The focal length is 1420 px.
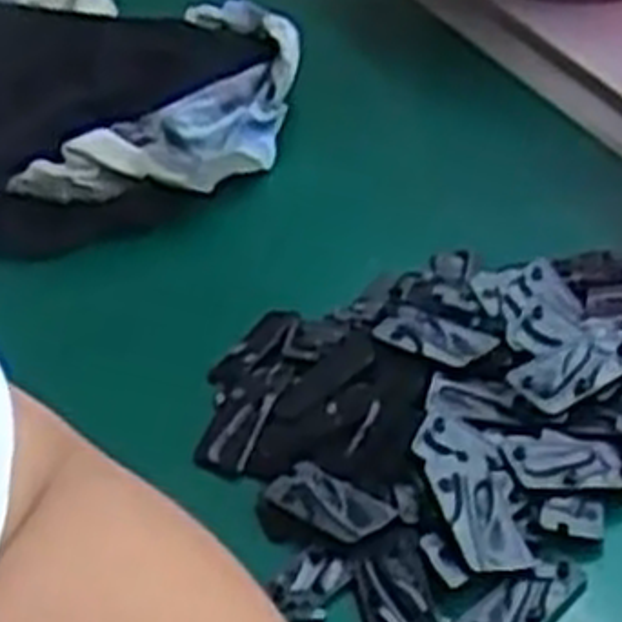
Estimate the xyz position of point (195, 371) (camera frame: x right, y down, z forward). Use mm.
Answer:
(-42, 22, 524)

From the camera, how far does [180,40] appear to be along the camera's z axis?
0.52 metres

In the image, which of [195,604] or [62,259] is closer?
[195,604]

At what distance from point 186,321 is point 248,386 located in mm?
108

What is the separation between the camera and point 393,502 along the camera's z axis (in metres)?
0.36

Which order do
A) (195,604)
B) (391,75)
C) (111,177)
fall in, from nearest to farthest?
(195,604), (111,177), (391,75)

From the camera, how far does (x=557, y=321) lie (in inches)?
15.50

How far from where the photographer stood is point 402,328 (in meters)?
0.40

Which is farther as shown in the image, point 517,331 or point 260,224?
point 260,224

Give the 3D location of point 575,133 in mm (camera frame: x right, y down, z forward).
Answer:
(96, -65, 513)

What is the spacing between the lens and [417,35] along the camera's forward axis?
1.964ft

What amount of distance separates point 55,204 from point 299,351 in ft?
0.40

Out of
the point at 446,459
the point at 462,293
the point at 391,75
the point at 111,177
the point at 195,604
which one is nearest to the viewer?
the point at 195,604

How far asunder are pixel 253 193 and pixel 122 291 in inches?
2.30

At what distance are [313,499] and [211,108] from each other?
0.20 meters

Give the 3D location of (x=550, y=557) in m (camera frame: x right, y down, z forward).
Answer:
(0.059, 0.061, 0.346)

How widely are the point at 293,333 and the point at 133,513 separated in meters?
0.16

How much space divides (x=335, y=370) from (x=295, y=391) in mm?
13

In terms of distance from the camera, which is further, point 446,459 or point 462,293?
point 462,293

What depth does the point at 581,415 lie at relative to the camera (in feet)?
1.23

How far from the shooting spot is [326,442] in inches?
15.13

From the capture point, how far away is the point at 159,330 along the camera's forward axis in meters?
0.52

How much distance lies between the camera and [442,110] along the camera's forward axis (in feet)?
1.83
